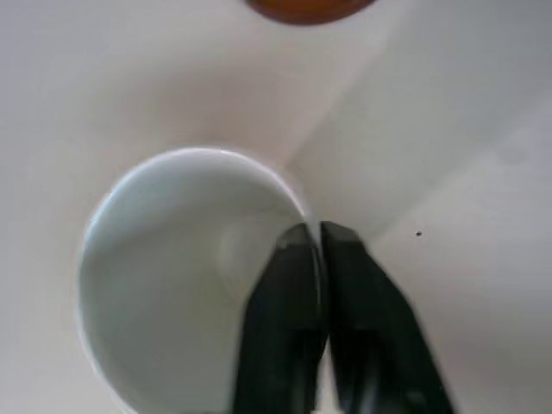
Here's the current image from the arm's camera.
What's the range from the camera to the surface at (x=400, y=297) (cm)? 6.7 cm.
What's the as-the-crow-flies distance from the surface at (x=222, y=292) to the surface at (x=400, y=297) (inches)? 4.0 in.
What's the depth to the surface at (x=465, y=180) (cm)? 16.0 cm.
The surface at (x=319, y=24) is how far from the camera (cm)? 17.7 cm.
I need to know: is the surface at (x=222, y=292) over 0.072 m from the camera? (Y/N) Y.
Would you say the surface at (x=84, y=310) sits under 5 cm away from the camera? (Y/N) N.
